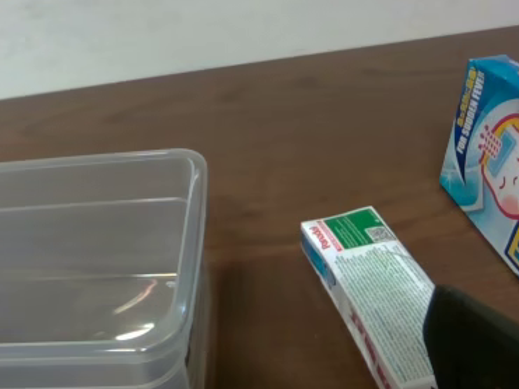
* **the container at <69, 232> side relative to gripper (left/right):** Left
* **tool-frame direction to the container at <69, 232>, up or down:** Down
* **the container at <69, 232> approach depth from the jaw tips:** 18.0 cm
